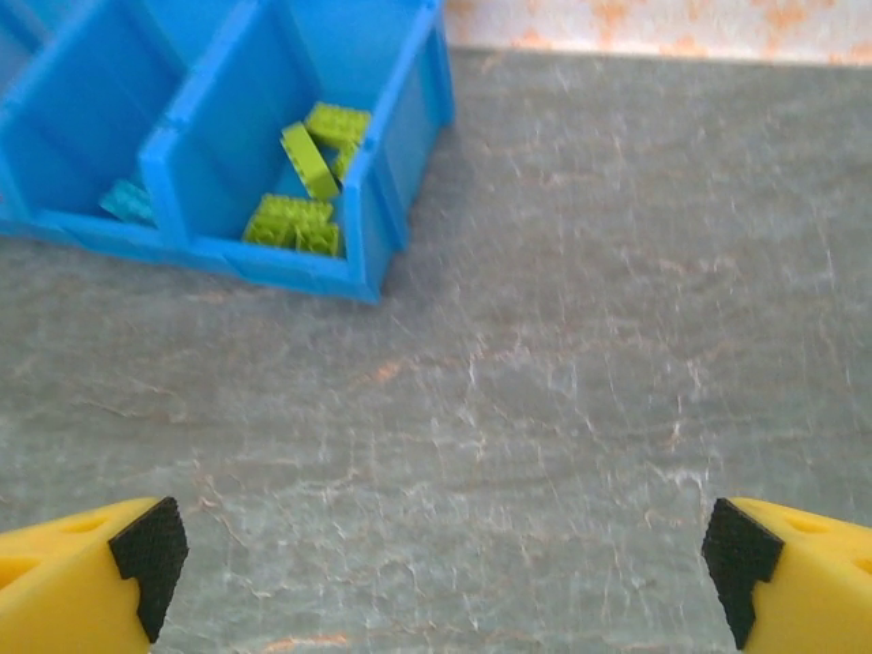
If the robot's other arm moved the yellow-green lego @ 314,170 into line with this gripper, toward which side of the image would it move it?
Right.
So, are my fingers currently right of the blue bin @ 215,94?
Yes.
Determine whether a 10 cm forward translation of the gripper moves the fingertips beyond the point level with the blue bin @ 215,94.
No.
